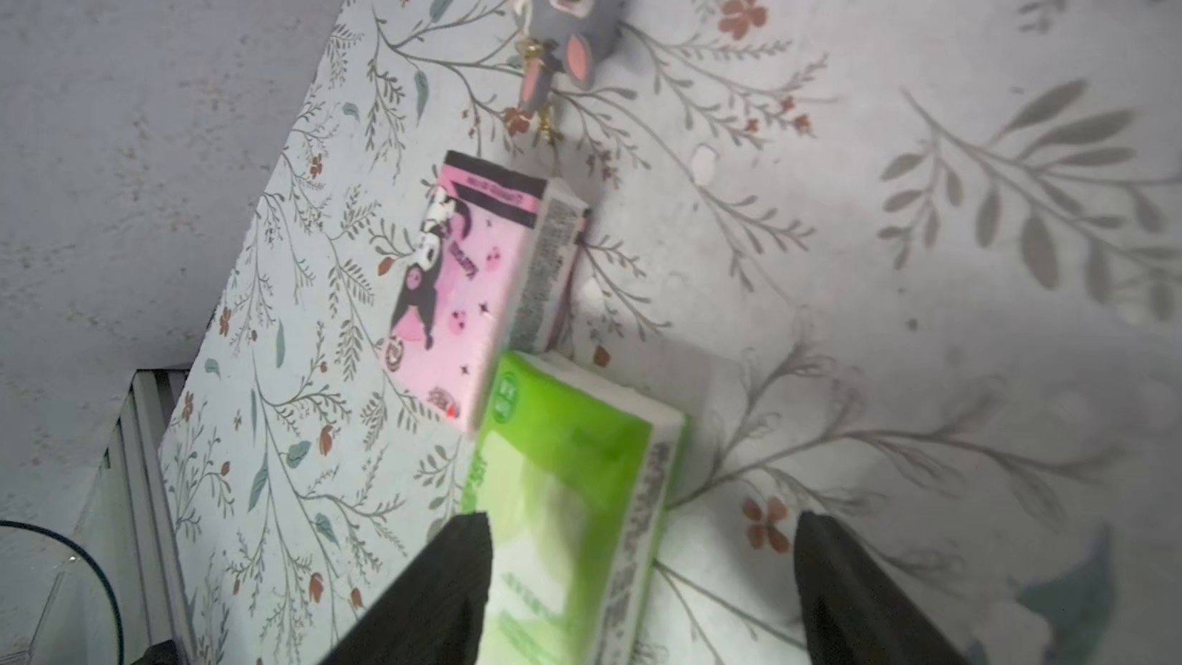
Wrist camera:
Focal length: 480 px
> Any idea how wide the pink pack at pixel 465,290 is? A rough figure will do.
0.06 m.
> The rabbit keychain — depth? A rough figure will do.
0.14 m.
> Which is nearest the camera out of the pink pack at pixel 465,290 and the green pack at pixel 571,519?
The green pack.
